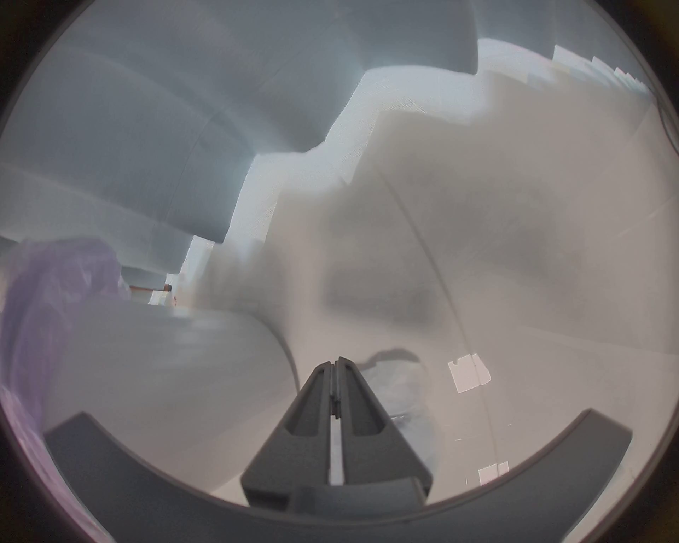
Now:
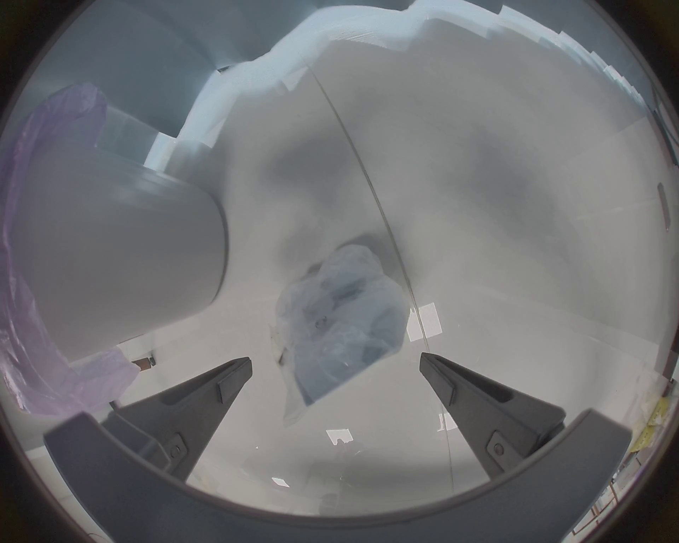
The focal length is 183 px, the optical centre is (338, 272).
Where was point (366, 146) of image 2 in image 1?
[470, 305]
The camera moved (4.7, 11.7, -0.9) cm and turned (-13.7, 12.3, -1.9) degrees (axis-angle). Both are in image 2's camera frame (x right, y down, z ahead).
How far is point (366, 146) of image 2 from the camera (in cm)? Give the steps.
Same point in image 1: (470, 305)
Lens distortion: too large to triangulate
Depth by eye ≈ 15.3 cm
